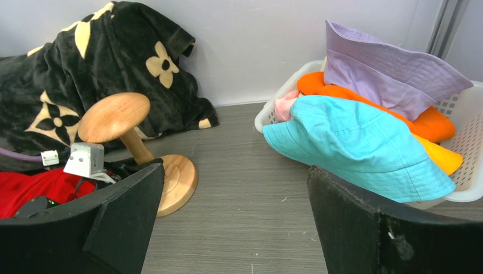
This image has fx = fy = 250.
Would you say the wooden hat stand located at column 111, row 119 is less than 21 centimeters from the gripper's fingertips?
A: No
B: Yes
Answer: A
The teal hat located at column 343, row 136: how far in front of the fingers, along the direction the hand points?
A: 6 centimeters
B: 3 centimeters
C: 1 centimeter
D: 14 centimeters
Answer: D
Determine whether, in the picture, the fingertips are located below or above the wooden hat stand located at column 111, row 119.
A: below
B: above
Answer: A
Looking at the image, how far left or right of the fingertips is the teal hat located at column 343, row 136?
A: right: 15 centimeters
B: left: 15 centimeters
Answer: A
